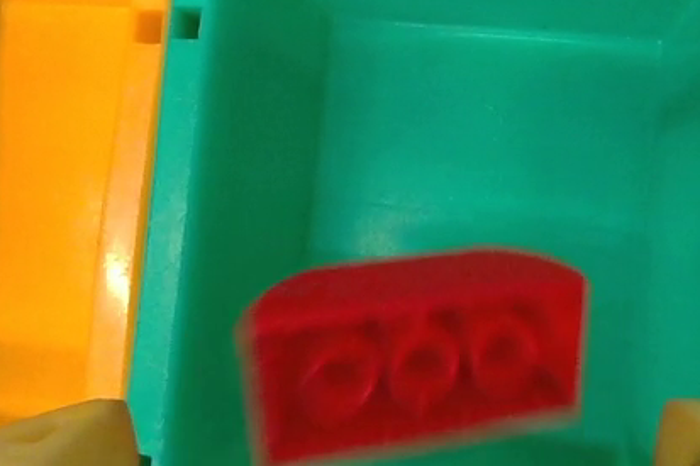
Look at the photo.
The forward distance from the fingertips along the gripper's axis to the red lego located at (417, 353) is 3 centimetres.
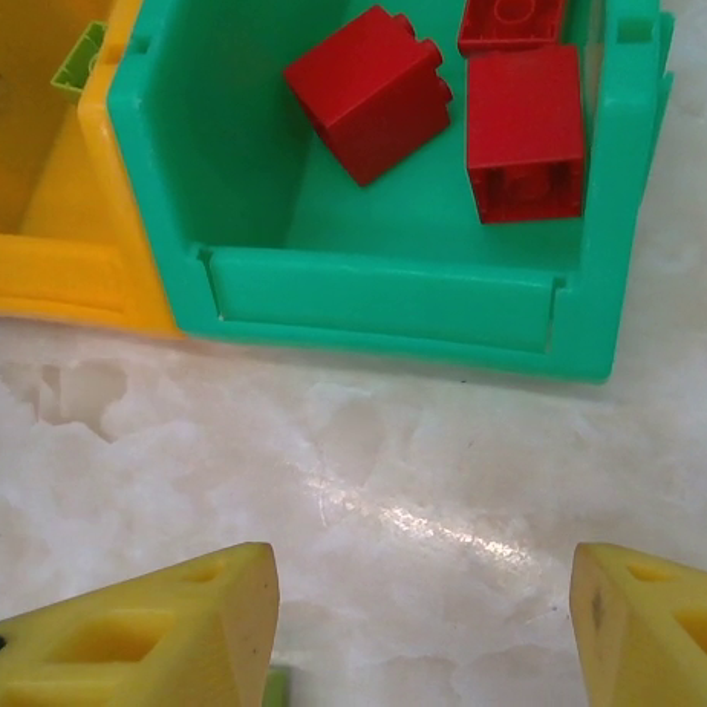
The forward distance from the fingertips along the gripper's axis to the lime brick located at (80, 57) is 19 centimetres.
